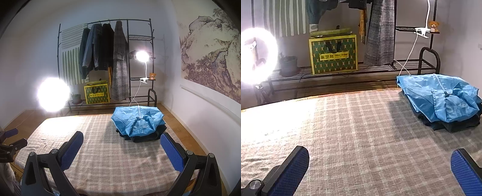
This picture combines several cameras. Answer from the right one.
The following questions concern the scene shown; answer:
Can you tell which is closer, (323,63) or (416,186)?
(416,186)

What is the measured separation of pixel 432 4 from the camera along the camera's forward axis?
1.248 meters

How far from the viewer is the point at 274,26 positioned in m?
1.071

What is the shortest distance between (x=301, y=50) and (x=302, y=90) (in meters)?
0.362

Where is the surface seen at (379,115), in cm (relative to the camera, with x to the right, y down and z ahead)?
(6.7, 6.6, 64.7)

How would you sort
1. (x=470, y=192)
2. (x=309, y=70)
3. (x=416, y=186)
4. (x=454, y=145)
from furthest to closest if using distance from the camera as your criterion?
1. (x=309, y=70)
2. (x=454, y=145)
3. (x=416, y=186)
4. (x=470, y=192)

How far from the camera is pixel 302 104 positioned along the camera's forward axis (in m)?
0.732

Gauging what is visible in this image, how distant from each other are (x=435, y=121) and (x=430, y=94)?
9.7 cm

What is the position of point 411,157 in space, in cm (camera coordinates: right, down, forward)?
(14.4, 17.4, 46.7)

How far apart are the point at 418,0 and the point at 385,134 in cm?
146.4

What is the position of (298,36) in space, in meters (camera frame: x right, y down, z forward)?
(-0.484, -0.462, 1.184)

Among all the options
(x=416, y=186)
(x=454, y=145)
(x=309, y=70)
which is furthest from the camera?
(x=309, y=70)

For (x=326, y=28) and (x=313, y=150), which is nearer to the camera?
(x=313, y=150)

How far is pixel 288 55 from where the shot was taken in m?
1.277

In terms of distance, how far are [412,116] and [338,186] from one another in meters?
0.391

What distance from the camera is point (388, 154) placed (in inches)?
18.86

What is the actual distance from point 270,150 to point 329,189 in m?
0.265

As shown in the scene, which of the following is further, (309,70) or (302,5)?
(309,70)

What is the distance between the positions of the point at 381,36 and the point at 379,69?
30.6cm

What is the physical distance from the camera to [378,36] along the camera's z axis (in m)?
1.023

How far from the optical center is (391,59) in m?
1.239

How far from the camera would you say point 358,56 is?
1265 millimetres

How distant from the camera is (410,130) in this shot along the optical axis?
1.874 feet
